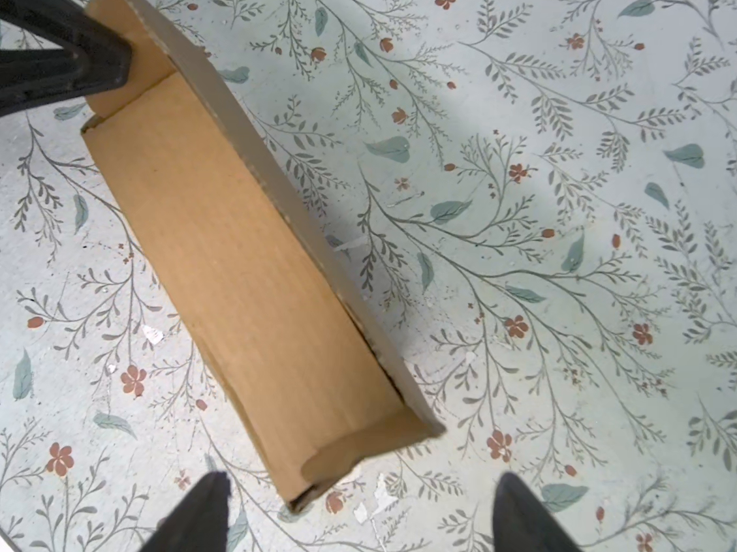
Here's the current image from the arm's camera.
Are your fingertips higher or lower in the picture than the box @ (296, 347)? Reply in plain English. In the picture, the fingertips appear lower than the box @ (296, 347).
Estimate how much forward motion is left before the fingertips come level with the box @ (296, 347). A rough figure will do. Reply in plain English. Moving straight along its axis, the tool tip reaches the level of the box @ (296, 347) after 0.06 m.
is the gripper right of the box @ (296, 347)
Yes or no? yes
